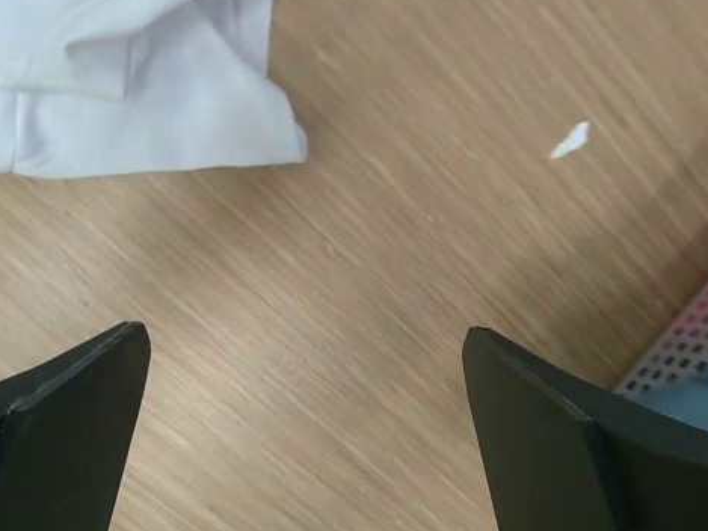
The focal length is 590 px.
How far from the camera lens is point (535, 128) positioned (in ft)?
1.104

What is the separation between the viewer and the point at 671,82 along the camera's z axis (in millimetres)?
356

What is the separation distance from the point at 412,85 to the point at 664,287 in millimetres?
202

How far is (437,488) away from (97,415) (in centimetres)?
27.8

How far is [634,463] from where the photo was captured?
0.074 metres

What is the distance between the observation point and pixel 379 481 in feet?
1.117

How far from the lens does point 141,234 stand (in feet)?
0.943

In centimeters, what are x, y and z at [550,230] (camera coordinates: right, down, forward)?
(11.2, -2.0, 34.7)

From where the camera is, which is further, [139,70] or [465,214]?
[465,214]

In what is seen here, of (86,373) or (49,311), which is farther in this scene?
(49,311)

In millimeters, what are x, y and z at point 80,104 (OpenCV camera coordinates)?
(-125, -73, 261)

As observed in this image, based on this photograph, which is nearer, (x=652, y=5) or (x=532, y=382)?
(x=532, y=382)

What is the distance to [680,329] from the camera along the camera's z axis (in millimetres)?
355

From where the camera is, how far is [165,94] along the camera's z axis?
27.4 cm

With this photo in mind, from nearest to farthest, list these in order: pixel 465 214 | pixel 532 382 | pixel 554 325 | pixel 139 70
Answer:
pixel 532 382 → pixel 139 70 → pixel 465 214 → pixel 554 325

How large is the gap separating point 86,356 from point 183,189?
0.190m

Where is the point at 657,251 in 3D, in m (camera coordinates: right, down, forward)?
(0.183, -0.009, 0.369)

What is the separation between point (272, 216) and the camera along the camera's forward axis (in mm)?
304

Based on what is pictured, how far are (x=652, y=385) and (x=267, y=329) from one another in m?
0.214

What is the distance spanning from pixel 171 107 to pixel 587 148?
0.231m

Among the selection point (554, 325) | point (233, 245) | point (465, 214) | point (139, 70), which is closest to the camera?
point (139, 70)

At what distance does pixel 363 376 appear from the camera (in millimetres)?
329

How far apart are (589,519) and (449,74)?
272 millimetres
